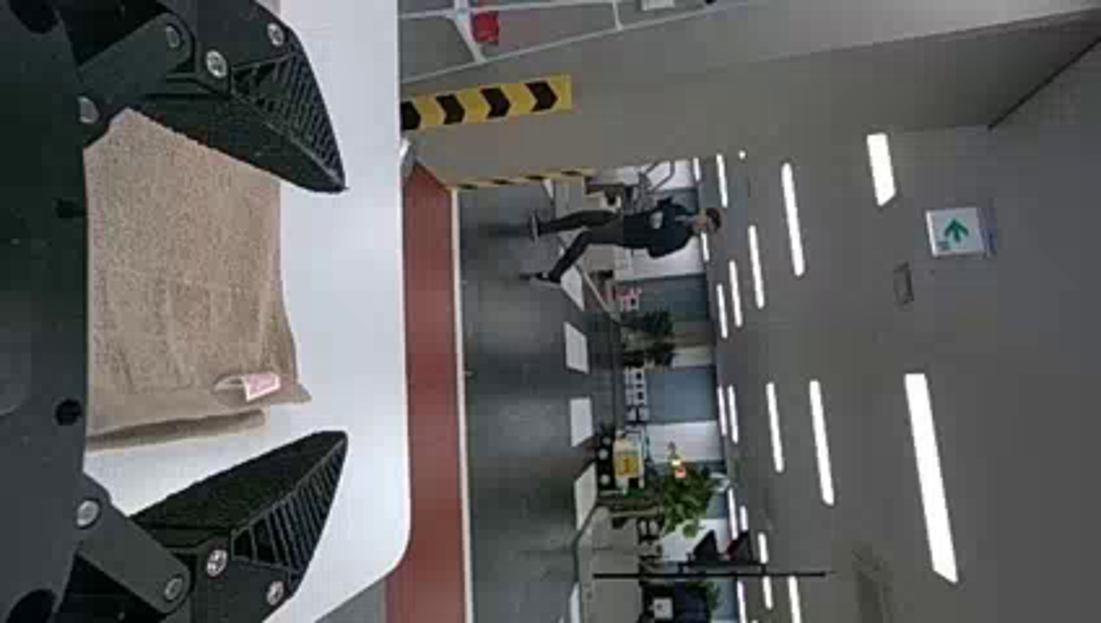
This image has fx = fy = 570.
Question: check: width of the green-arrow sign < 0.4 metres?
[A] No
[B] Yes
Answer: B

